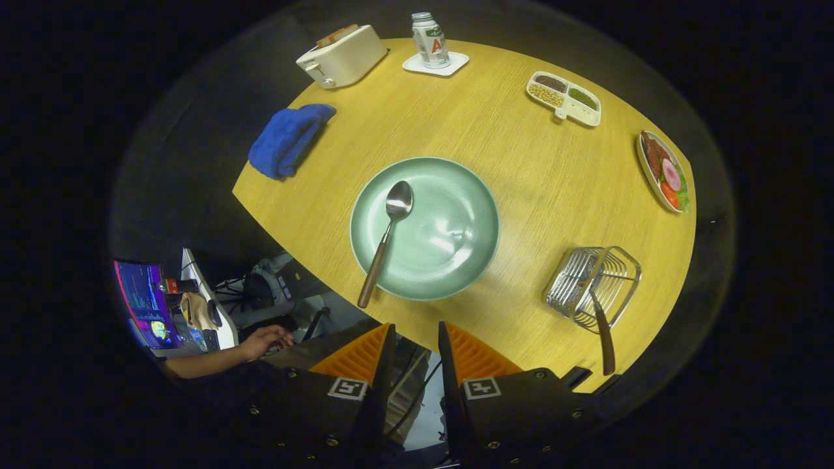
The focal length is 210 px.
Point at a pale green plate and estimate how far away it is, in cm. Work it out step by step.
Pixel: (456, 260)
Opposite edges: (349, 229), (500, 229)
Apparent span = 500 - 349 = 151 px
True span ~ 20.5 cm
Distance = focal length * true span / apparent span = 210 * 20.5 / 151 = 28.5 cm
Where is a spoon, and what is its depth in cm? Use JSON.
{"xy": [386, 238], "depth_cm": 29.0}
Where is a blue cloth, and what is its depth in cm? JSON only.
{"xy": [287, 141], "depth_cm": 28.7}
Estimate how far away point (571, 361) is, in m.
0.233
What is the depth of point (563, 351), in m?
0.240
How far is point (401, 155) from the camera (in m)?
0.315
